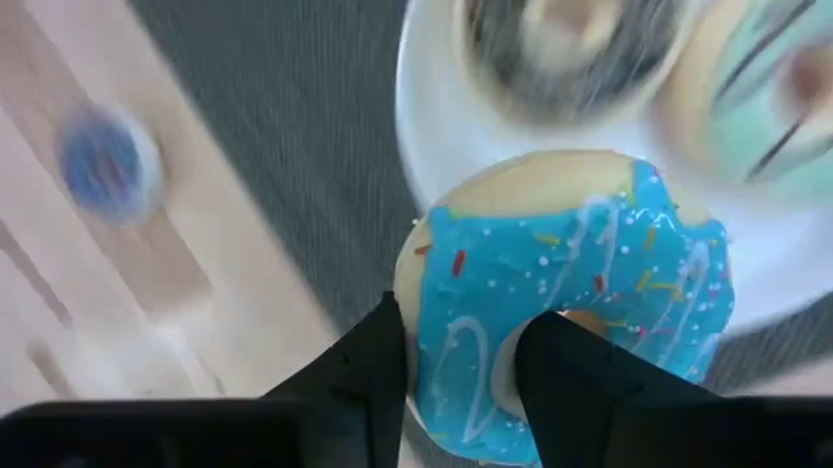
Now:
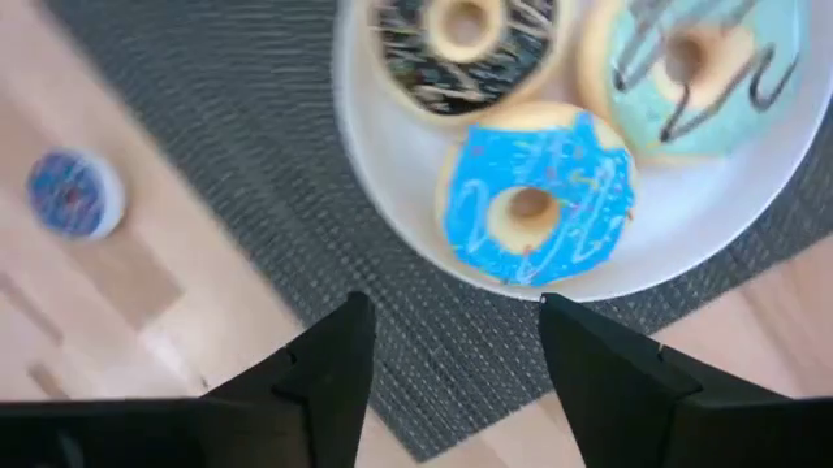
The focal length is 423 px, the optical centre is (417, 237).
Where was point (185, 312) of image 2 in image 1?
[209, 310]
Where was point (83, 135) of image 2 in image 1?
[128, 109]
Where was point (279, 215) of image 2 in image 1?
[328, 218]
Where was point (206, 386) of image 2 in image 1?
[220, 392]
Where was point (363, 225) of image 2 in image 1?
hidden
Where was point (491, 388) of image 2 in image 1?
hidden
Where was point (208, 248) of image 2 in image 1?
[245, 245]
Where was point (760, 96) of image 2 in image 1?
out of view
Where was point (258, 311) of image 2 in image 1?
[289, 318]
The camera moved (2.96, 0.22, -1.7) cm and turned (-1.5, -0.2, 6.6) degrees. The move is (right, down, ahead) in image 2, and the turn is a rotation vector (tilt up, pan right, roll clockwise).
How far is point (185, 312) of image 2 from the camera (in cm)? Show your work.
In image 1: (209, 310)
Lens distortion: small
With the camera's turn undone = (209, 310) rotated by (1.5, 0.2, -6.6) degrees = (221, 322)
Disparity in x = 221 − 185 = 36 px
Pixels from centre = 221 − 417 = -196 px
Depth = (focal length × move right − pixels from centre × move ahead) ÷ disparity = (423 × 2.96 − (-196) × (-1.7)) ÷ 36 = (1252.08 − 333.2) ÷ 36 = 918.88 ÷ 36 = 25.5 cm
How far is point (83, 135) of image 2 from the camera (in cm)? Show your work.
In image 1: (128, 109)
Lens distortion: small
With the camera's turn undone = (128, 109) rotated by (1.5, 0.2, -6.6) degrees = (115, 131)
Disparity in x = 115 − 83 = 32 px
Pixels from centre = 115 − 417 = -302 px
Depth = (focal length × move right − pixels from centre × move ahead) ÷ disparity = (423 × 2.96 − (-302) × (-1.7)) ÷ 32 = (1252.08 − 513.4) ÷ 32 = 738.68 ÷ 32 = 23.1 cm
